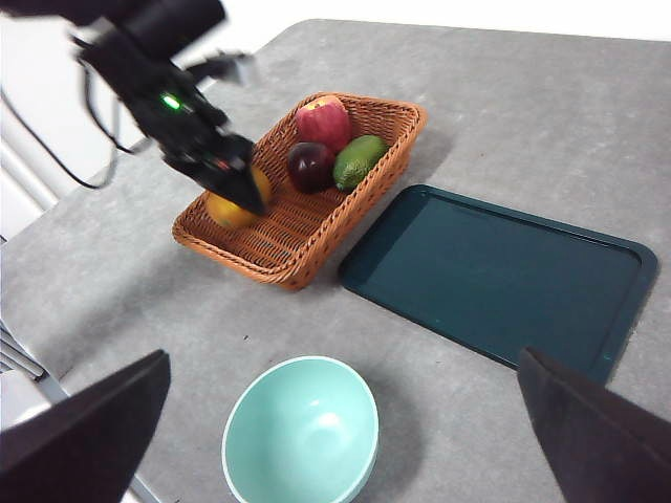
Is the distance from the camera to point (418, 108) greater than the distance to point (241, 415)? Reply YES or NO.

YES

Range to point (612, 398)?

roughly 3.6 inches

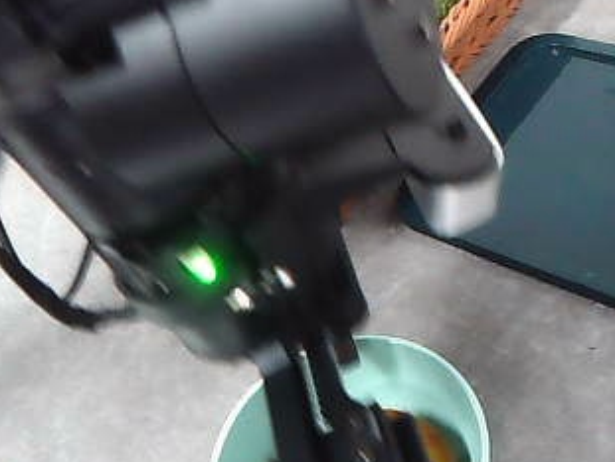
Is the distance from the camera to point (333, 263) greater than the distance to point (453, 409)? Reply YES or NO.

NO

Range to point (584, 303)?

roughly 17.0 inches

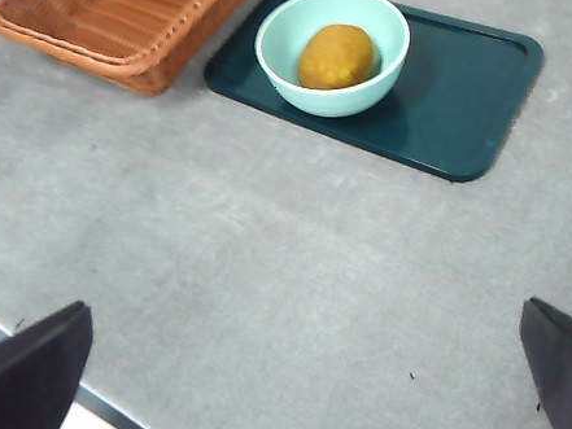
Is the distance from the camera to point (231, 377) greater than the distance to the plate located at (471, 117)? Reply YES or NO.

NO

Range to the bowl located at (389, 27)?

roughly 18.1 inches

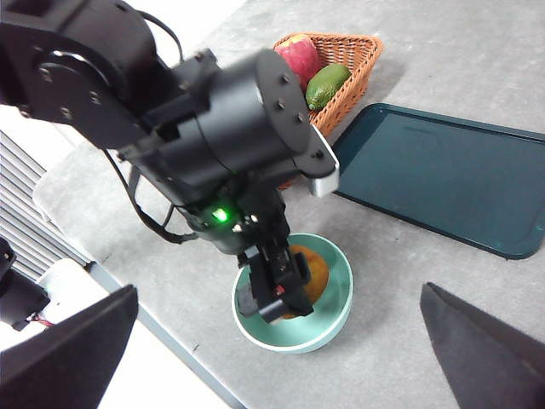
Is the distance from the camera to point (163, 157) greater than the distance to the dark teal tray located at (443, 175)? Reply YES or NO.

NO

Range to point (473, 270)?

roughly 14.6 inches

